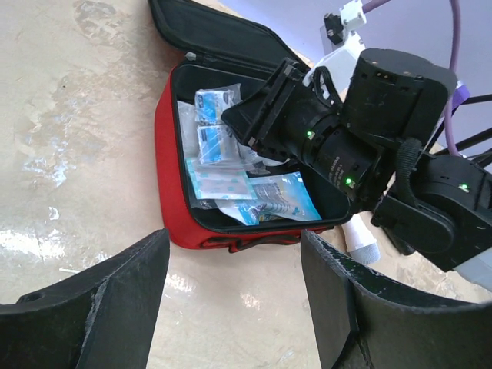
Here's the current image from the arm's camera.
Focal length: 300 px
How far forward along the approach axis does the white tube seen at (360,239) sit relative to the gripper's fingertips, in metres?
0.174 m in the pointing direction.

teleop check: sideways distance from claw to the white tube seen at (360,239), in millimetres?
Maybe 185 mm right.

